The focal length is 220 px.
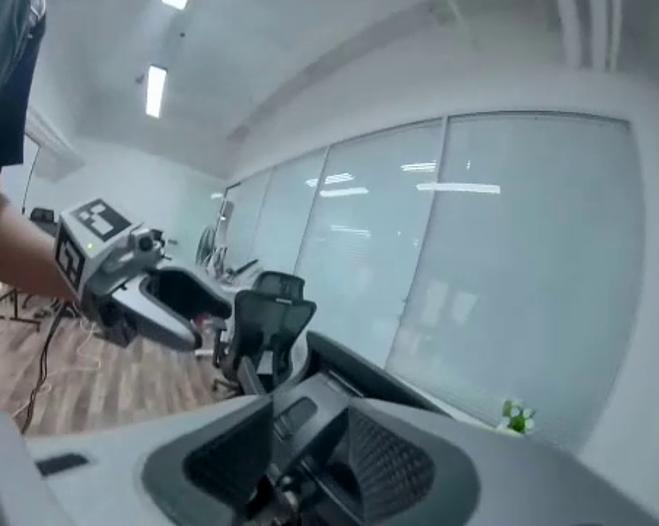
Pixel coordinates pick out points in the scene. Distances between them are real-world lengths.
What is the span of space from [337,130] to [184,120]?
142.53 inches

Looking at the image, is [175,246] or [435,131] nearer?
[435,131]

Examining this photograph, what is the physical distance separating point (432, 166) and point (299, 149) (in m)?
1.68

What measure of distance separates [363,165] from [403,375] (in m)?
1.53

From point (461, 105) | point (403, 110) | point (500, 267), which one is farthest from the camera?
point (403, 110)

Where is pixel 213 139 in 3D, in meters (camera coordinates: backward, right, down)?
(-3.968, -2.334, -2.603)

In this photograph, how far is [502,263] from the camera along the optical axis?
895 millimetres

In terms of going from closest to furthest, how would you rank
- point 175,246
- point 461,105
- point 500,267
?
point 500,267 → point 461,105 → point 175,246

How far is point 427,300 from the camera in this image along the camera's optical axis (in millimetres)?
1130

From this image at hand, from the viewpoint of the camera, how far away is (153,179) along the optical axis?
3419 millimetres

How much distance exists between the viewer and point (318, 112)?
2295 mm

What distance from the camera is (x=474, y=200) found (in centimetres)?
104.0

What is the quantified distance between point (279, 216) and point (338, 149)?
38.83 inches

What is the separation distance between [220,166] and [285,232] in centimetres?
309.4

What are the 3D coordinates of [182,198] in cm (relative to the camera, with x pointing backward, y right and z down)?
(-381.4, -285.1, -133.0)

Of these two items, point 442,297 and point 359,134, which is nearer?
point 442,297

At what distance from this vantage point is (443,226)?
114.6 cm

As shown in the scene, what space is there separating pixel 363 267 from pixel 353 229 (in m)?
0.32

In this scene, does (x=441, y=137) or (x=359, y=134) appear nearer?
(x=441, y=137)

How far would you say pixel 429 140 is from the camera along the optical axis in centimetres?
130.1

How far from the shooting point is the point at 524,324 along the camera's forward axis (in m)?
0.77

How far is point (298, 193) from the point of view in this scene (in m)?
2.29

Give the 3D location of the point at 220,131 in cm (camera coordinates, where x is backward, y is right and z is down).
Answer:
(-401.9, -221.0, -278.3)
